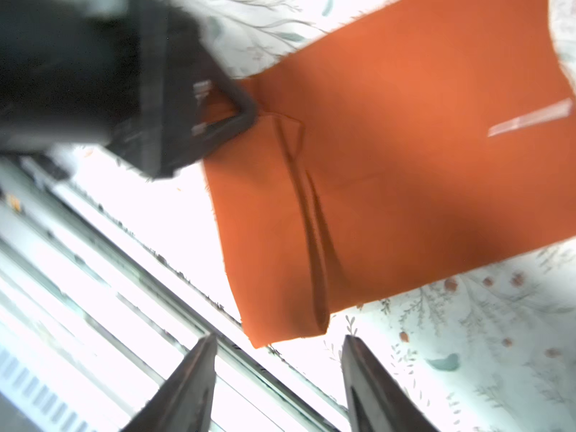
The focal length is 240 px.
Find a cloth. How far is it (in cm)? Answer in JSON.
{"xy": [370, 195], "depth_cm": 21.1}
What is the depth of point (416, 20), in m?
0.23
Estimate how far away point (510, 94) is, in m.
0.21
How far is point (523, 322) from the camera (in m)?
0.21
